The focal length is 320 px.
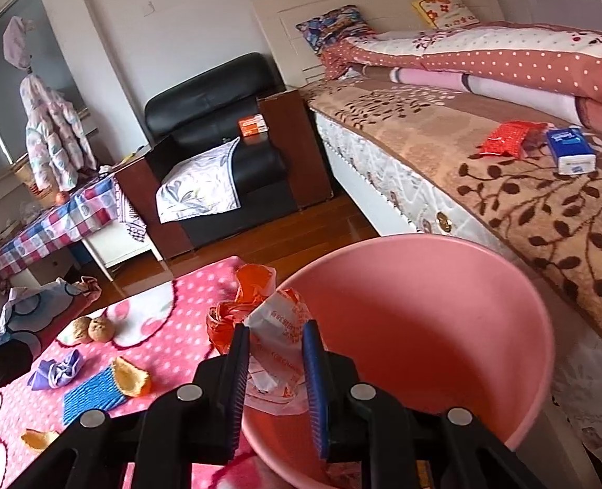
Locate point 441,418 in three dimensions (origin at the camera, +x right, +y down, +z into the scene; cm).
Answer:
(3.8, 4.5, 7.0)

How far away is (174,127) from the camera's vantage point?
1722 millimetres

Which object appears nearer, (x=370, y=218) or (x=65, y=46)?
(x=370, y=218)

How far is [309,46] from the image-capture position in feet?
5.402

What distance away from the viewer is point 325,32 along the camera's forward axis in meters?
1.536

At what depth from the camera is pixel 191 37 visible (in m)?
1.637

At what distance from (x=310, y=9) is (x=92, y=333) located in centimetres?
195.9

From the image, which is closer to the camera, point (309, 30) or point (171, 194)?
point (171, 194)

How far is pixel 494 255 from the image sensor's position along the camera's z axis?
0.224 meters

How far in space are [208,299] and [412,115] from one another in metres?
0.572

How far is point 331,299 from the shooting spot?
0.298 meters

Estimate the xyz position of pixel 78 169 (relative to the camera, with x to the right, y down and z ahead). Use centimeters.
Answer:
(-131.8, -46.3, 155.3)

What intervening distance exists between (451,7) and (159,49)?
190.8 cm

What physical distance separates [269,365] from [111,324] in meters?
0.325

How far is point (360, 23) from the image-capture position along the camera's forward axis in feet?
5.011

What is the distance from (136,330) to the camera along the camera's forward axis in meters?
0.348

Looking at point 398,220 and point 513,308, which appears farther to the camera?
point 398,220
